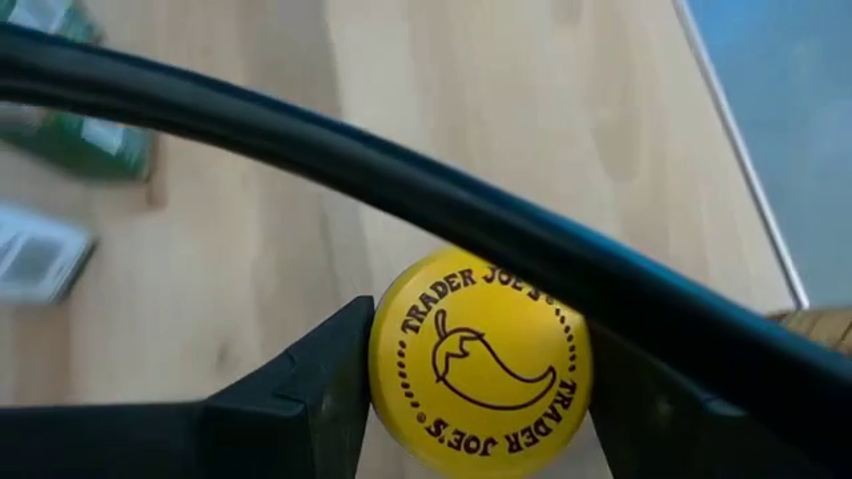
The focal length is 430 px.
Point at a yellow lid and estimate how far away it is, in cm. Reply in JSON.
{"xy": [481, 350], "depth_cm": 8.2}
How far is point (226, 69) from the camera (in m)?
0.282
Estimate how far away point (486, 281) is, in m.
0.085
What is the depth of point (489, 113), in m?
0.228
